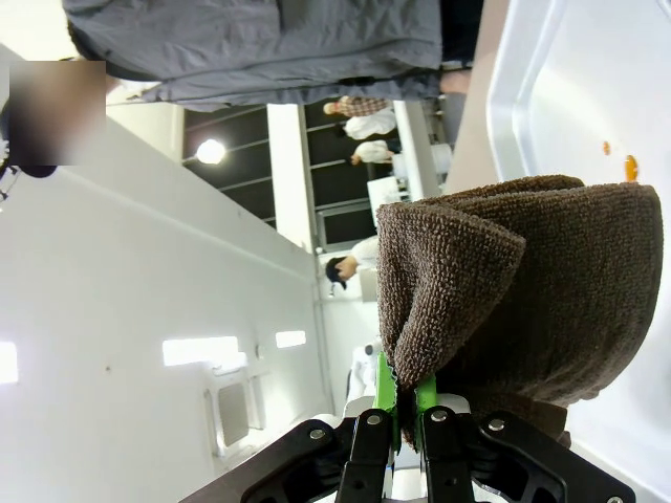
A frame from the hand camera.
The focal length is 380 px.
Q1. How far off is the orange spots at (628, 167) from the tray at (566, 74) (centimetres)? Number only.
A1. 8.9

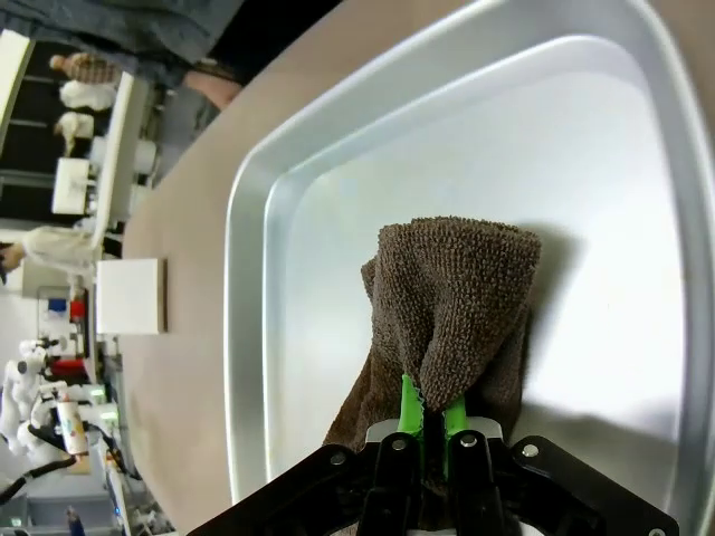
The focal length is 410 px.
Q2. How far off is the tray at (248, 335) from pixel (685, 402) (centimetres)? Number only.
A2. 26.8

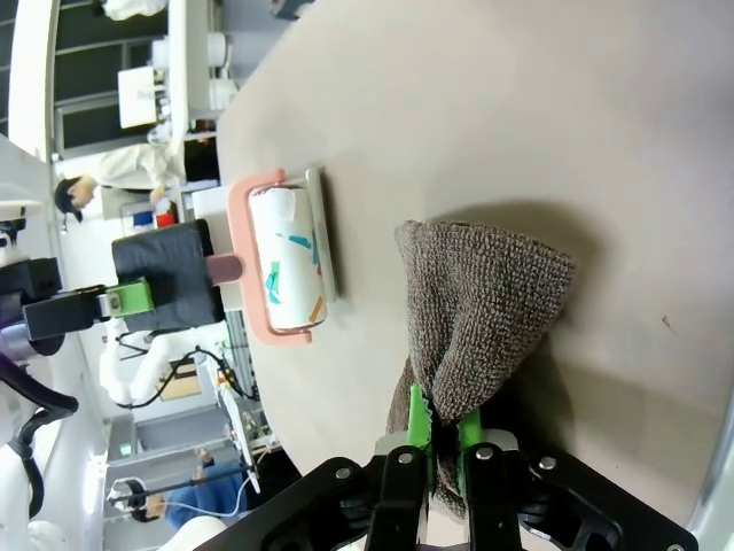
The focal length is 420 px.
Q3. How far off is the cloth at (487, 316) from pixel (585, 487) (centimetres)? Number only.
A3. 5.5

